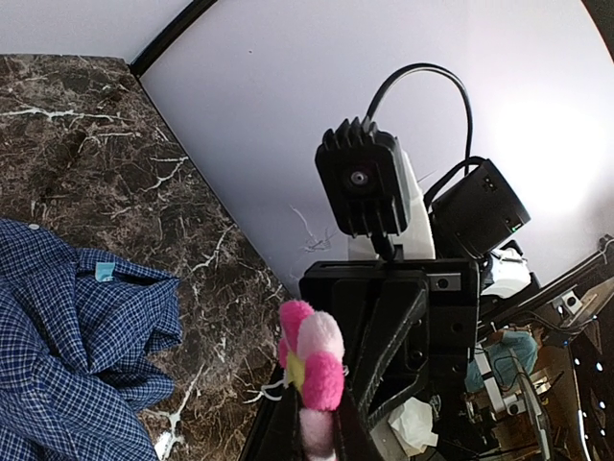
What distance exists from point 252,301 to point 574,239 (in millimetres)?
772

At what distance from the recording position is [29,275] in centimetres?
24.0

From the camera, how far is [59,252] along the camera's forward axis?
29.0 cm

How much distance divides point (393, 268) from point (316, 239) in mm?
576

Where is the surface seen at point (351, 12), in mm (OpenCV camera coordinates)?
(100, -438, 564)

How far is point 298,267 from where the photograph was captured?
78.6 centimetres

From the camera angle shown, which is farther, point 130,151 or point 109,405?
point 130,151

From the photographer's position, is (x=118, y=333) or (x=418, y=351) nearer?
(x=418, y=351)

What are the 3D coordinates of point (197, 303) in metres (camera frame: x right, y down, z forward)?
(-0.163, 0.114, 0.486)

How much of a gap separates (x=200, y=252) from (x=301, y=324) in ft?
1.632

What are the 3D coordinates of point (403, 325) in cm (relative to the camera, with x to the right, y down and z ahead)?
(4.3, 4.0, 13.0)

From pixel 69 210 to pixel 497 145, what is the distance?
77.0 cm

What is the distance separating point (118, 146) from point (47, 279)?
332 mm

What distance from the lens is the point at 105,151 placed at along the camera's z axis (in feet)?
1.517

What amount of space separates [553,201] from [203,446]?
821mm

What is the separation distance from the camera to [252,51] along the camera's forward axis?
24.96 inches

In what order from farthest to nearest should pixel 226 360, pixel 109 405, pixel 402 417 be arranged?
pixel 402 417 → pixel 226 360 → pixel 109 405

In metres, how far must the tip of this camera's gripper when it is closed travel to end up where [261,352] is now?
0.489

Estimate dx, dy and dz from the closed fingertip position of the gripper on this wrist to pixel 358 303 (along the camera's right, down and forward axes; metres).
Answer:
(0.025, -0.018, 0.064)

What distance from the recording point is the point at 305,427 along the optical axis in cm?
7.2

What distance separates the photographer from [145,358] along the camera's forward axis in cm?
33.7

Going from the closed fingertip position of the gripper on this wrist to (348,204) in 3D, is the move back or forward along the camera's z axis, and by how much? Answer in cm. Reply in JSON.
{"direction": "forward", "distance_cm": 6.1}

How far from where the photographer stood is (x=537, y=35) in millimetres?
483

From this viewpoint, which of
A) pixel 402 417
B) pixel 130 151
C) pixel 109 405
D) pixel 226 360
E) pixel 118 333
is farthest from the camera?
pixel 402 417

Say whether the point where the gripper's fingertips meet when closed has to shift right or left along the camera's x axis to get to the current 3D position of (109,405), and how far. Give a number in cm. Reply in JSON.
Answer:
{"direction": "left", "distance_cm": 15.7}

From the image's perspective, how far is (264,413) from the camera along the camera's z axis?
467 millimetres

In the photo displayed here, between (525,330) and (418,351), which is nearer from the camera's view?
(418,351)
